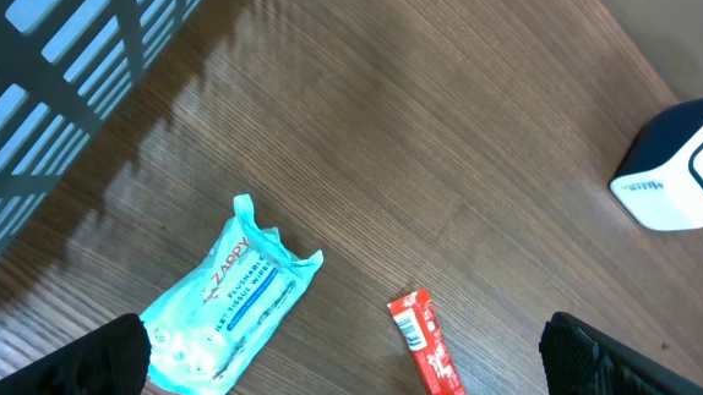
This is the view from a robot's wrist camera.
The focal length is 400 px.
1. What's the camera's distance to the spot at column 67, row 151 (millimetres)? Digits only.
190
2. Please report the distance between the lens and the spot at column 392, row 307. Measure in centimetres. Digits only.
32.1
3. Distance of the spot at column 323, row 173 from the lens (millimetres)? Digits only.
306
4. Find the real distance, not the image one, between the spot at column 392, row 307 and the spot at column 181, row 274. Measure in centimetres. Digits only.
16.2
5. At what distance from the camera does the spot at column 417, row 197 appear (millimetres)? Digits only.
334
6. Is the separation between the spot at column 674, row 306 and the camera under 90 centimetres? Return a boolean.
true
